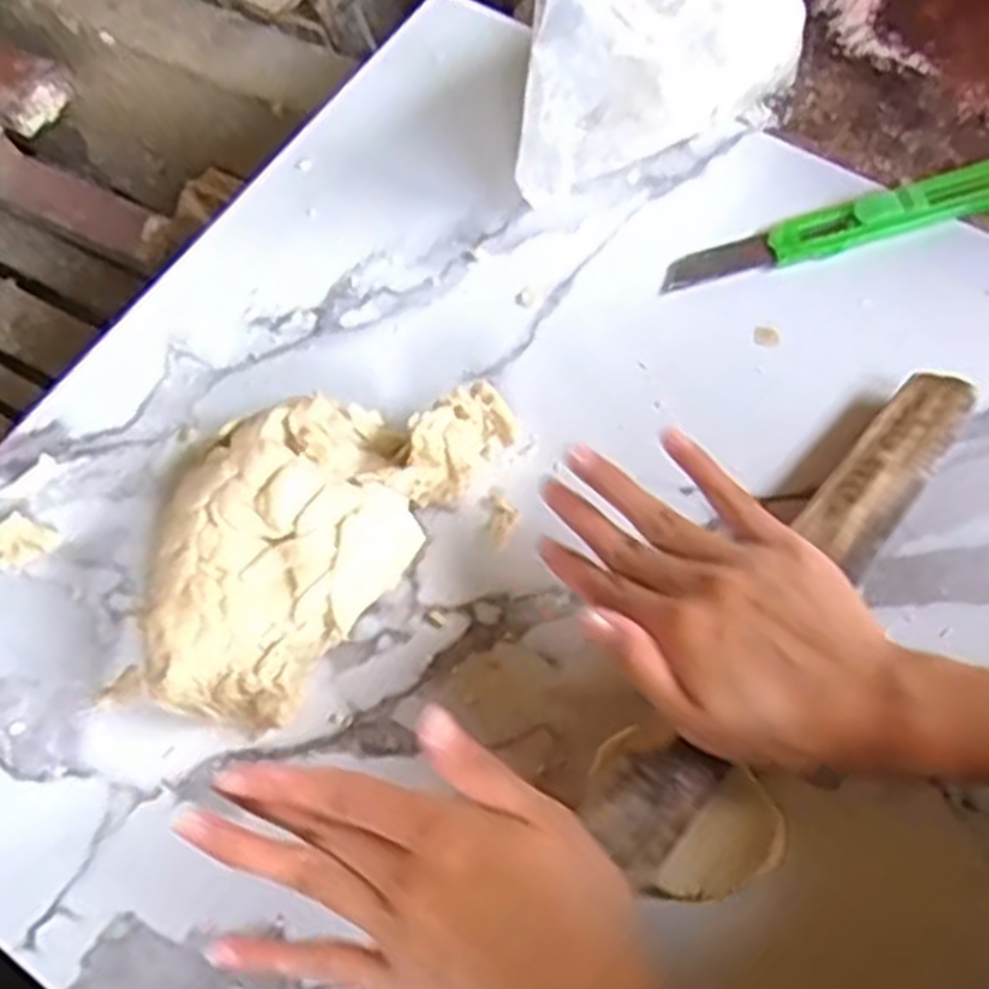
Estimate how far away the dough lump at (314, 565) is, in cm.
43.5
